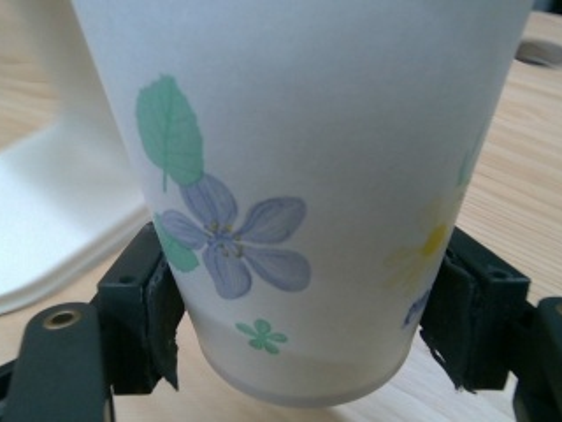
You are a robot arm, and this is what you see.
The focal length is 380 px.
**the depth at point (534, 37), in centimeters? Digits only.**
32.4

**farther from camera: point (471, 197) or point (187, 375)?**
point (471, 197)

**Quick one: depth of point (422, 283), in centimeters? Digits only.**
6.7

